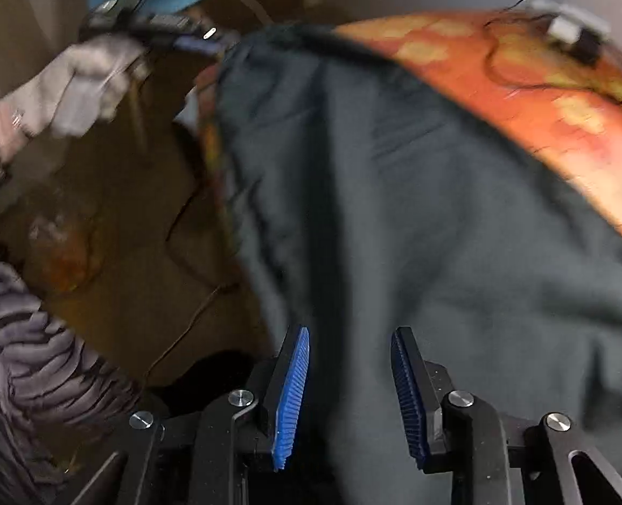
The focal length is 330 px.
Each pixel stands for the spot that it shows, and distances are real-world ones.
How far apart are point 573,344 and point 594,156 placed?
18.2cm

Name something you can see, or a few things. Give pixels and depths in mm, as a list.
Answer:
- pants (452,234): 196 mm

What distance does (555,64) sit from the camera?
27.4 centimetres

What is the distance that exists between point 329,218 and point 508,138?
0.16 metres

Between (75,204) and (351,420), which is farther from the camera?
(75,204)

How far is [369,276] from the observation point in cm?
18.8

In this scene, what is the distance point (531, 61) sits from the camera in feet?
0.92

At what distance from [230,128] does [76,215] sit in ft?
2.10

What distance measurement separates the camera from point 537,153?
220 millimetres

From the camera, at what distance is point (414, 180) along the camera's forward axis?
22.1 centimetres

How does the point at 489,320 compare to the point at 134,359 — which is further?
the point at 134,359

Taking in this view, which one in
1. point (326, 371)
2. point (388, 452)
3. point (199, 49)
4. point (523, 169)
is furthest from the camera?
point (199, 49)

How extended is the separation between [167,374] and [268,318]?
51.7 centimetres

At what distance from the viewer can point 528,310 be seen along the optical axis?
16.5 centimetres

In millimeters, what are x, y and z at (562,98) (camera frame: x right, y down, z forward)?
(252, -163, 246)

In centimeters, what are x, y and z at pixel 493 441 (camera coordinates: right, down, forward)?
(3.8, 4.1, 5.6)

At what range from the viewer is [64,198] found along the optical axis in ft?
2.17

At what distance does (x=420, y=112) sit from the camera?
249 mm
